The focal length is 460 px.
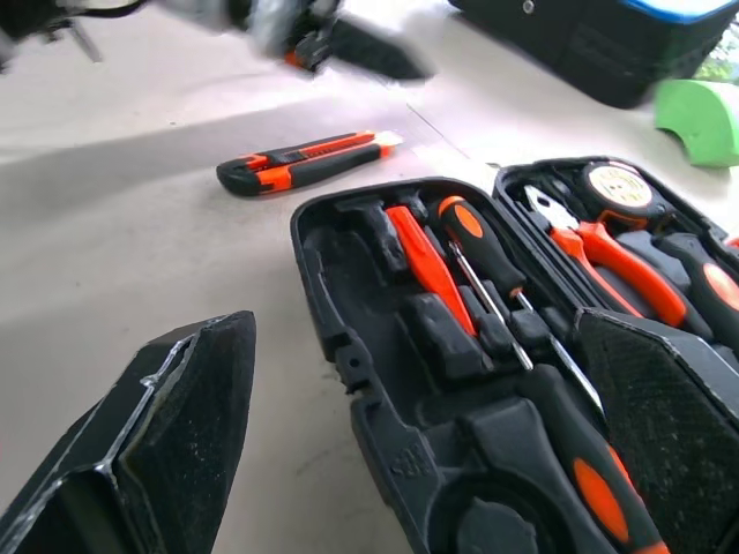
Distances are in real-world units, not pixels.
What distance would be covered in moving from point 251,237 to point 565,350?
199 millimetres

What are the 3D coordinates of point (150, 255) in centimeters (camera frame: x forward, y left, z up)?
(27.6, 13.1, 1.4)

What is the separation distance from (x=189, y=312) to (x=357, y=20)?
0.20 m

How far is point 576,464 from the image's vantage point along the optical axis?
0.645ft

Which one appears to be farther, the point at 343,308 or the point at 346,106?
the point at 346,106

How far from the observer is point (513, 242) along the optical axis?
0.29 metres

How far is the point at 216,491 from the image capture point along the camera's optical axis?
2.93 inches

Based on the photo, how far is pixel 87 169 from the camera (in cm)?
32.3

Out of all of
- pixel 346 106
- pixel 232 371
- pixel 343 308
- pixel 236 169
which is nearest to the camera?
pixel 232 371

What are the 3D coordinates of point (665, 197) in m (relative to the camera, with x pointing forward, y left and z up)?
(0.329, -0.218, 0.059)

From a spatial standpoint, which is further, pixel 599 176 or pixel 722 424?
pixel 599 176

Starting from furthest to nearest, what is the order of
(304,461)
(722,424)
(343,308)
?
(343,308) → (304,461) → (722,424)

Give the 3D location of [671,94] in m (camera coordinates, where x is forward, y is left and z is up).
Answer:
(0.436, -0.295, 0.178)

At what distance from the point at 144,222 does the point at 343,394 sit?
175mm

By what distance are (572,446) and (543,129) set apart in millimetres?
319

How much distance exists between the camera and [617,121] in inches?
17.94

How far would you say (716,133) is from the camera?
38.9 centimetres

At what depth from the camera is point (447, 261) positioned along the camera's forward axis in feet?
0.92

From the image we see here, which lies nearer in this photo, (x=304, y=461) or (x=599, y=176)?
(x=304, y=461)

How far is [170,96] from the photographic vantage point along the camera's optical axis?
39.7 cm

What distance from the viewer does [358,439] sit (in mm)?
198

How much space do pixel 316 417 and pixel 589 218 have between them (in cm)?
23.1

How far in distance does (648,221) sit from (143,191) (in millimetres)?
348
